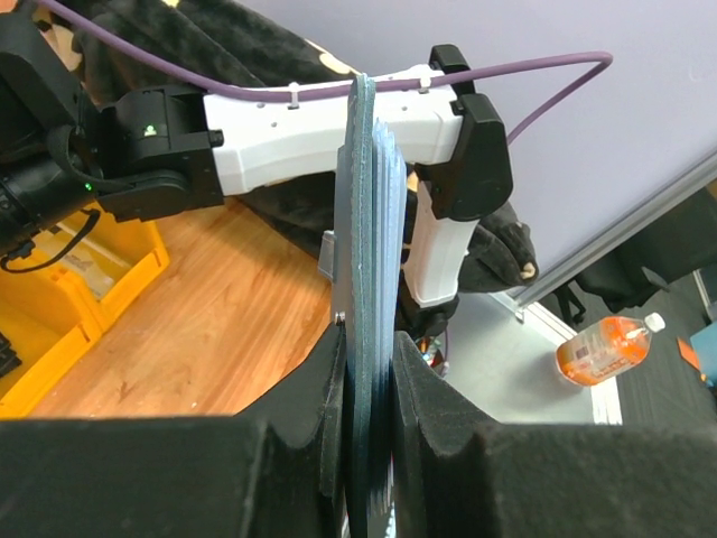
What's the distance to the surface at (217,288) from the camera position?
626 mm
What's the depth to the surface at (380,346)?
110 mm
Say the depth of the surface at (666,87).
700 mm
Camera distance of the surface at (636,312)?
3328 mm
Tell me the distance between the camera and the surface at (625,48).
689 mm
